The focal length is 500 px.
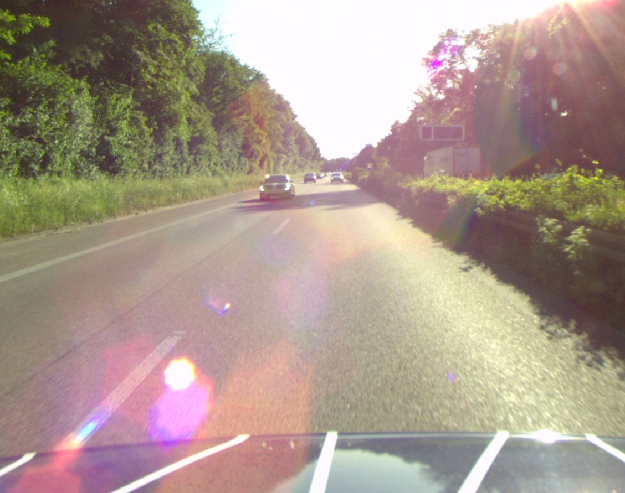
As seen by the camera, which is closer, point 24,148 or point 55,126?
point 24,148

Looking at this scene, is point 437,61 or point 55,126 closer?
point 55,126

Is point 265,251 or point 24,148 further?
point 24,148

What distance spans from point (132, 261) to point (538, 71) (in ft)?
181

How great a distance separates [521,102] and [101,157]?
152 ft

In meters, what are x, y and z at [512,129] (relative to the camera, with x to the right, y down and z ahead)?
(21.42, -12.53, 51.86)

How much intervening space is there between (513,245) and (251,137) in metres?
60.1

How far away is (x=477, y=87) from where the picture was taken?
64.9 metres

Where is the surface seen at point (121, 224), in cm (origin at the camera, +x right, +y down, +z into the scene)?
(-643, -81, 1744)

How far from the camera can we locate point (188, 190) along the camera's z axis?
28614 millimetres

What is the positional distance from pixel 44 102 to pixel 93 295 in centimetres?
1639

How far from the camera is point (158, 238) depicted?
13.5 meters

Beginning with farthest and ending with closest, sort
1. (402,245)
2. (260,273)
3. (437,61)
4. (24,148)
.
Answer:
(437,61), (24,148), (402,245), (260,273)

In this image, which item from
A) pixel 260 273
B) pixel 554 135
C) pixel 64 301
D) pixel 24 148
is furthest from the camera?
pixel 554 135

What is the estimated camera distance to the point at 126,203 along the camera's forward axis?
2056cm

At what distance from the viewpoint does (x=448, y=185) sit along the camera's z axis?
1569 cm

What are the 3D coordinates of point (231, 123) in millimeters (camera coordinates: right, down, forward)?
(-9305, -14495, 58140)

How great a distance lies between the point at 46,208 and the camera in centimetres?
1535

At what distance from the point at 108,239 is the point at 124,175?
15802 millimetres

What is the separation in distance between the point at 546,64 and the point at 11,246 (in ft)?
202

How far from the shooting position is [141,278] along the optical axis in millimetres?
8560

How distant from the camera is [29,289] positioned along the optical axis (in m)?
8.04

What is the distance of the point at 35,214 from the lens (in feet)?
48.1
